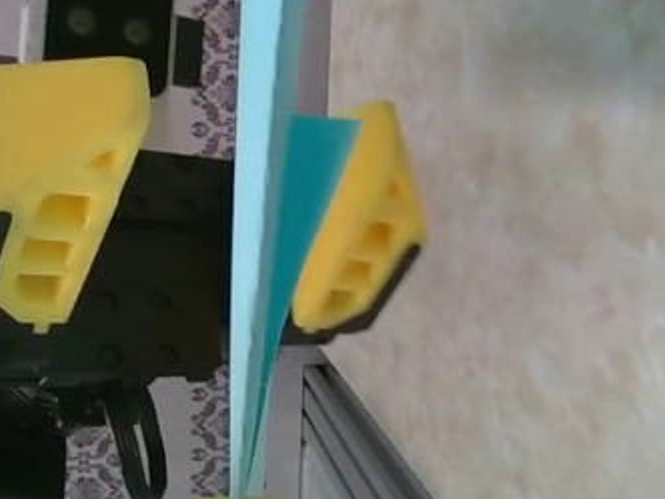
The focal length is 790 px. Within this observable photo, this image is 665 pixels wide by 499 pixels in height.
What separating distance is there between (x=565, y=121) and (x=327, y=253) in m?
0.162

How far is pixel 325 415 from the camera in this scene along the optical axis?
63.9cm

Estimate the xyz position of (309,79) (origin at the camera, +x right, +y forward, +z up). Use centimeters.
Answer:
(-2.0, 63.7, 13.7)

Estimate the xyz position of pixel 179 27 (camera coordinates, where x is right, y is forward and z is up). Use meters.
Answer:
(-0.046, 0.233, 0.067)

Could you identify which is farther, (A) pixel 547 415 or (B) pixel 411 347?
(B) pixel 411 347

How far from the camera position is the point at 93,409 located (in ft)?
0.766

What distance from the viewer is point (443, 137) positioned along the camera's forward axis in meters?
0.415

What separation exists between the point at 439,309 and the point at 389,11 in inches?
7.43

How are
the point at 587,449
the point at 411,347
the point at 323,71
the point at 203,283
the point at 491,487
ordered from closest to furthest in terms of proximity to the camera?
the point at 203,283, the point at 587,449, the point at 491,487, the point at 411,347, the point at 323,71

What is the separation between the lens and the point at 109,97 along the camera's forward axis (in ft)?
0.433

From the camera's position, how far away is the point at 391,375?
493mm

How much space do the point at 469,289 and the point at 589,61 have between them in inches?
5.19

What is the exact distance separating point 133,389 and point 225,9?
46.5 cm

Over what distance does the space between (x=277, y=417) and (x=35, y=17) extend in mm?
535

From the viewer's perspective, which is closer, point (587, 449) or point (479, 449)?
point (587, 449)

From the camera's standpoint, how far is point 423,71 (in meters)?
0.439

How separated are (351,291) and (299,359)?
506 millimetres

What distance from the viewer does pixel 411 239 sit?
0.620 feet

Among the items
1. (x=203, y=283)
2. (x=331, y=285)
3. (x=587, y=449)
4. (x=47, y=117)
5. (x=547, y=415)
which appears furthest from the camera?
(x=547, y=415)

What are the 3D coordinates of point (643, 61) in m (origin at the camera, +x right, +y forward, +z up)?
(0.100, 0.268, 0.061)

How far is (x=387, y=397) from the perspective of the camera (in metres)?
0.502

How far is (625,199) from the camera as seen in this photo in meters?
0.280

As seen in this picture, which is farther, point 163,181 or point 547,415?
point 547,415
